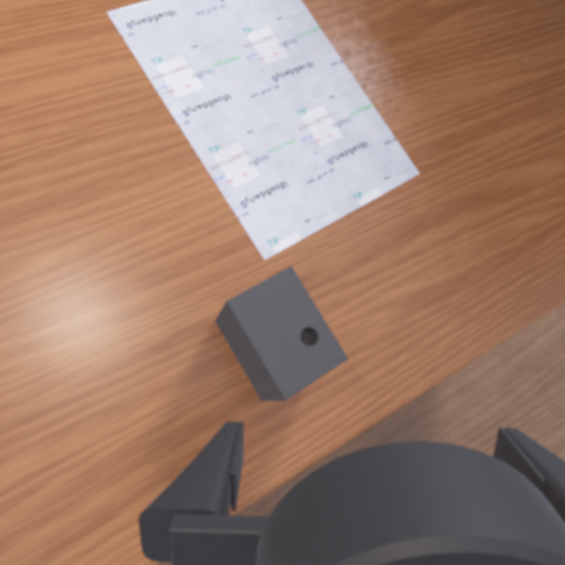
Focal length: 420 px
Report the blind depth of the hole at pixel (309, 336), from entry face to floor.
1.7 centimeters
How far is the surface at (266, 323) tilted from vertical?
90 deg
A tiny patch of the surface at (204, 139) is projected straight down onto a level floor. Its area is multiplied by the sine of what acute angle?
90 deg
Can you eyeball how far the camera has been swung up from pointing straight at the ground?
22 deg
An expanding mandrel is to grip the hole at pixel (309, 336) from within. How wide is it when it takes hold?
1.4 centimeters
